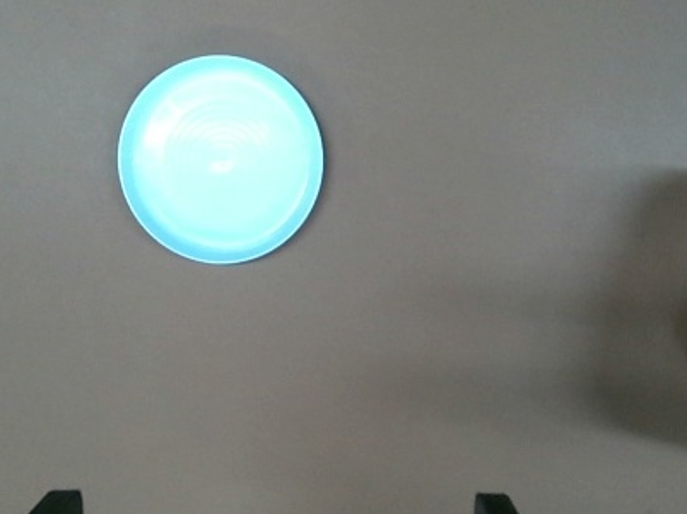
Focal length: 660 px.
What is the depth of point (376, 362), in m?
0.633
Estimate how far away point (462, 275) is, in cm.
62.1
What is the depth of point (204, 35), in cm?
59.6
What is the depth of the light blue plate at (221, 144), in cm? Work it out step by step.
True size: about 18.4 cm
Edges: (220, 57), (220, 263)
Size in pixels = 263 - 57 = 206 px
Distance from the camera = focal length * true size / size in pixels = 660 * 18.4 / 206 = 59.0 cm
